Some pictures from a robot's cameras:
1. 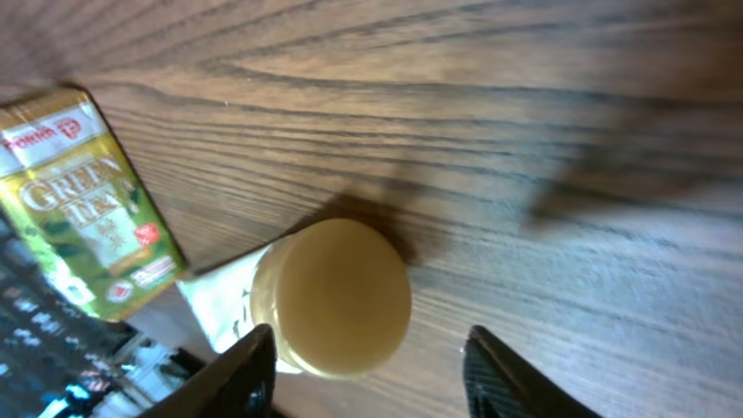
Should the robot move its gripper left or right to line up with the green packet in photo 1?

Left

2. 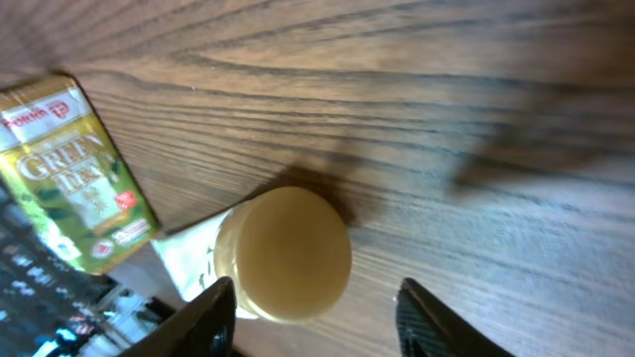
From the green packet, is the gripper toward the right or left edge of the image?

Right

